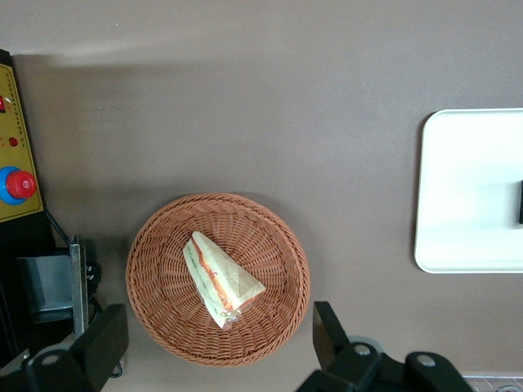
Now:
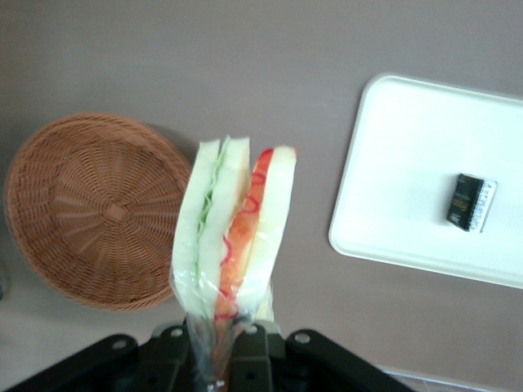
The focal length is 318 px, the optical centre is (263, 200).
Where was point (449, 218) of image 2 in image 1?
[520, 221]
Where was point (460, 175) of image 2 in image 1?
[521, 181]
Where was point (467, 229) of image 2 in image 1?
out of view
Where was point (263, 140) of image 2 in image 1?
[339, 185]
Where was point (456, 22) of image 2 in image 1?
[492, 55]
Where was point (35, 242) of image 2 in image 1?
[154, 315]
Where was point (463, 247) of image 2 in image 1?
out of view
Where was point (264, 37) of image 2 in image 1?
[327, 100]
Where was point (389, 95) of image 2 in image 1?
[445, 126]
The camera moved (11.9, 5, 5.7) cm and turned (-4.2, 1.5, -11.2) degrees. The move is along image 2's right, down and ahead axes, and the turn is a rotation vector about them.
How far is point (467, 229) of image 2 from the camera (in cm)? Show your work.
In image 1: out of view, so can't triangulate
Depth by eye ≈ 42.8 cm
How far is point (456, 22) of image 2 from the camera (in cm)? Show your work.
In image 1: (492, 55)
Lens distortion: small
With the camera's turn undone = (492, 55) rotated by (4.2, -1.5, 11.2) degrees = (513, 77)
Parallax in x = 513 − 456 = 57 px
Pixels from centre = 513 − 263 = 250 px
Depth = (focal length × move right − pixels from centre × move ahead) ÷ parallax = (318 × 11.9 − 250 × 5.7) ÷ 57 = (3784.2 − 1425) ÷ 57 = 2359.2 ÷ 57 = 41.4 cm
